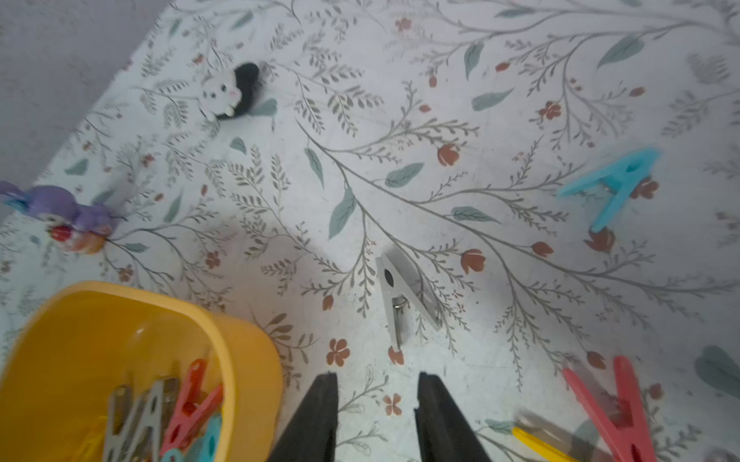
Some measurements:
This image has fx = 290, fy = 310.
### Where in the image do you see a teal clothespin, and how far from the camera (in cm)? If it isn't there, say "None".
x=614, y=186, 17 centimetres

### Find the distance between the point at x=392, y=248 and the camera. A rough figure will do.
20 centimetres.

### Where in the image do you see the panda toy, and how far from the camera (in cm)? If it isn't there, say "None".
x=229, y=91, 25 centimetres

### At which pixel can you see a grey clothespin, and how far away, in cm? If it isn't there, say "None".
x=402, y=297, 19 centimetres

